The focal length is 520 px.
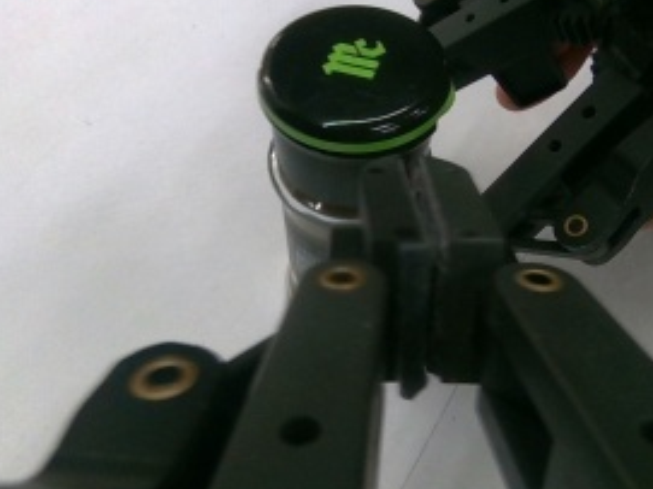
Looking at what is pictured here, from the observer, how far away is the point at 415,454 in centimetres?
17.1

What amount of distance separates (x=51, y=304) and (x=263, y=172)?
9.6 cm

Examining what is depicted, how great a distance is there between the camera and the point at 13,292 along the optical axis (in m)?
0.203

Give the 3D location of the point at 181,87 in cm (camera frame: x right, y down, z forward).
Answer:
(-6.8, -7.4, 25.6)

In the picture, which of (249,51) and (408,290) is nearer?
(408,290)

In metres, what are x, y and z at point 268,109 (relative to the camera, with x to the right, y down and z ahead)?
(-0.012, -0.028, 0.110)

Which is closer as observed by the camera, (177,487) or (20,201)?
(177,487)

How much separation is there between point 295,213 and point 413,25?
0.052m

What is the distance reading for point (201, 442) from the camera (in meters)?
0.059

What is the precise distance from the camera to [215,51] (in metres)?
0.269

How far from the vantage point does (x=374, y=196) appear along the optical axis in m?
0.096

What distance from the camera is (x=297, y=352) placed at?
0.214ft

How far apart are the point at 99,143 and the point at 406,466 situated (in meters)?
0.185

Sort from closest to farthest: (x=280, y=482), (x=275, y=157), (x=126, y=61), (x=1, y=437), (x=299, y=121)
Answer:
1. (x=280, y=482)
2. (x=299, y=121)
3. (x=275, y=157)
4. (x=1, y=437)
5. (x=126, y=61)

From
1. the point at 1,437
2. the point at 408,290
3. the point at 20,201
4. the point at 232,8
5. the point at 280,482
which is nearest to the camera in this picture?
the point at 280,482

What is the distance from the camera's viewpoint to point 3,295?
0.665 ft

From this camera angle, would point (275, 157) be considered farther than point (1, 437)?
No

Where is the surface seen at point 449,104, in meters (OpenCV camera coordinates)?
(0.027, -0.030, 0.111)

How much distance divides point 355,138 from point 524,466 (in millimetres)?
66

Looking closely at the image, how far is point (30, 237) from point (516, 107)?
0.190m

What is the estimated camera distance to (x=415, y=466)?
16.9 centimetres

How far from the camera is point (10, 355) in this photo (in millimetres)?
191

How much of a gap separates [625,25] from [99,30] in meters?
0.251
